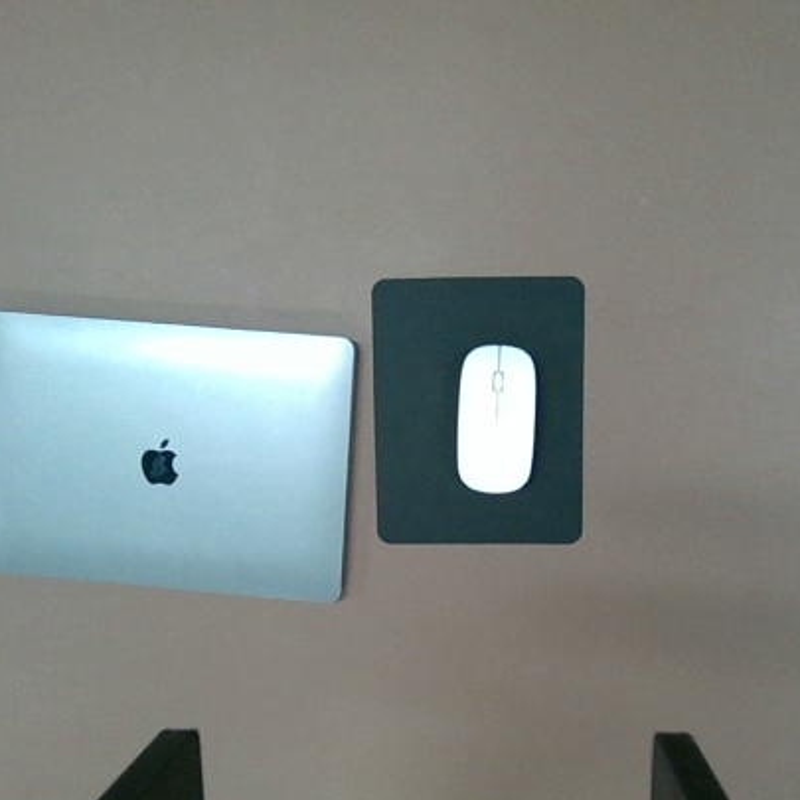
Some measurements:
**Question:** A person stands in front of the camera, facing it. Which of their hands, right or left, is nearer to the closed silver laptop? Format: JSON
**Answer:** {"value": "right"}

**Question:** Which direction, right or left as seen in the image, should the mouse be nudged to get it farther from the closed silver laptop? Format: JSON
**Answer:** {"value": "right"}

